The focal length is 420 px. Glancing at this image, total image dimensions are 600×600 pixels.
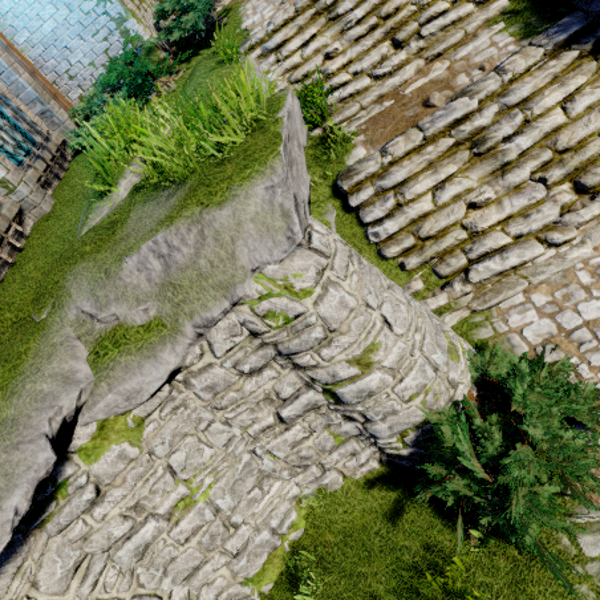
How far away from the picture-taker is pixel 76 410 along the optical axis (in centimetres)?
414

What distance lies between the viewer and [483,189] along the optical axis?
697cm

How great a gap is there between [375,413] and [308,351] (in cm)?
124

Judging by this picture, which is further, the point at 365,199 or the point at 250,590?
the point at 365,199

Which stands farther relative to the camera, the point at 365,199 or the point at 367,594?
the point at 365,199

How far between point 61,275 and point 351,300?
357 centimetres

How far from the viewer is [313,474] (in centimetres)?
587

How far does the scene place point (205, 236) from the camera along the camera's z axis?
4.30 m

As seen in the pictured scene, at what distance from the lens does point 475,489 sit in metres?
4.76

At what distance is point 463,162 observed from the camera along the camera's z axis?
708cm

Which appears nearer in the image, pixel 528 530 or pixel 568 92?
pixel 528 530

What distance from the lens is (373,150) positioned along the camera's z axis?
7.82 m

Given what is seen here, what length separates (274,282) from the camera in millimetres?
4245

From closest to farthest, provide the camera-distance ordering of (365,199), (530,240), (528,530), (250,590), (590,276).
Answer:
(528,530) < (250,590) < (590,276) < (530,240) < (365,199)

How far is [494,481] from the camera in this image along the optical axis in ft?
15.3

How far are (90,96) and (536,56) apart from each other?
371 inches

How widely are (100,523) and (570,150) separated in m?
8.29

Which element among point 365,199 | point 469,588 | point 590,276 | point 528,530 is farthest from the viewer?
point 365,199

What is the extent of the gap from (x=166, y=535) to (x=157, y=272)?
125 inches

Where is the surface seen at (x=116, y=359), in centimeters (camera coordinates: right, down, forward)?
(-190, 60, 431)

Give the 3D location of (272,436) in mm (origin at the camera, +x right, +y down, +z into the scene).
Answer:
(-362, 1711, 5476)

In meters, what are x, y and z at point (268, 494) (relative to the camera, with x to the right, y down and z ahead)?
(-0.43, 2.55, 5.74)

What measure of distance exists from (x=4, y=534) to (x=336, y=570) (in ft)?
13.3
